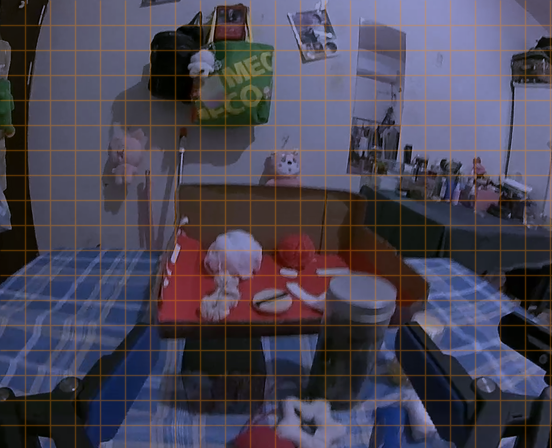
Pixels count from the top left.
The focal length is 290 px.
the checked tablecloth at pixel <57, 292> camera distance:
34.9 cm
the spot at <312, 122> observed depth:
133.5 cm
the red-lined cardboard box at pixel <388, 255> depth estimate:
45.4 cm
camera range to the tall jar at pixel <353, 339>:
20.4 cm
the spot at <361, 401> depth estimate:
23.8 cm
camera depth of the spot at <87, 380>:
6.1 cm
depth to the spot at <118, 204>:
129.7 cm
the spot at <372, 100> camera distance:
134.0 cm
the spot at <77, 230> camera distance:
129.2 cm
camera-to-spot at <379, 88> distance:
132.5 cm
